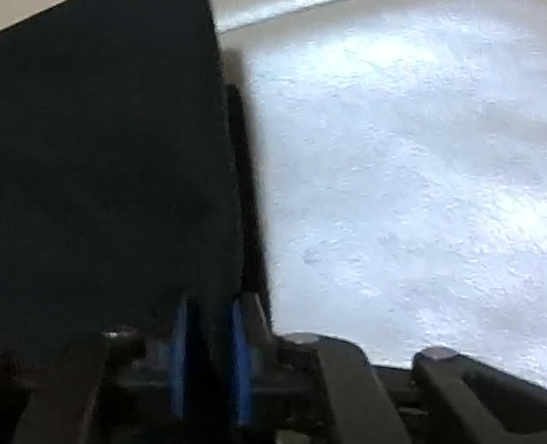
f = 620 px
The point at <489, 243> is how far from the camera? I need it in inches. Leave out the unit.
6.9
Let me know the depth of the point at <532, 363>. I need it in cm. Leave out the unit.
15.7
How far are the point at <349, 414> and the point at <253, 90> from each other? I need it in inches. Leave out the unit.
6.8
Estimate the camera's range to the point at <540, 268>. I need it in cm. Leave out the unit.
16.8
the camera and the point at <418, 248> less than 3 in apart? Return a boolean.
false
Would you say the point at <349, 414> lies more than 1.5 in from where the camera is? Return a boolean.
true
